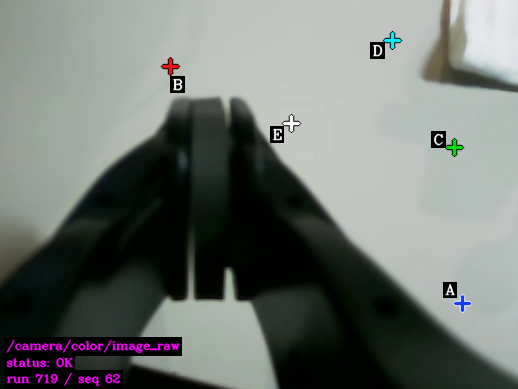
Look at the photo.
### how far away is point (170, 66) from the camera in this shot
9.4 in

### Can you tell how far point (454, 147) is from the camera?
8.0 in

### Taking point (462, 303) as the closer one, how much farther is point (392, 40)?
1.6 in

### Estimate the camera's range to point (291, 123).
8.5 in

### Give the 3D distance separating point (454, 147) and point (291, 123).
2.7 in

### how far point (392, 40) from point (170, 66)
4.3 in

